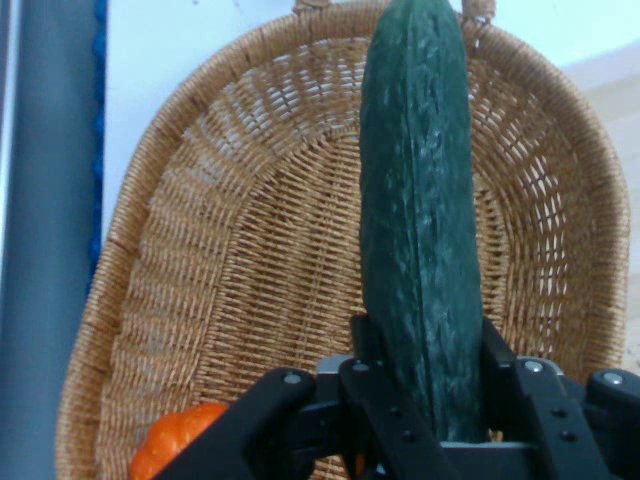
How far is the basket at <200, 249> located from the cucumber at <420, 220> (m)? ~0.245 m.
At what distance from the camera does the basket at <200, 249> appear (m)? ~0.375 m.
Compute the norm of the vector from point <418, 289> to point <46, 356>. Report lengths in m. ~0.516 m.
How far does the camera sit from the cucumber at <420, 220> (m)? ~0.151 m.
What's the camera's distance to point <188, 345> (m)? ~0.363 m.
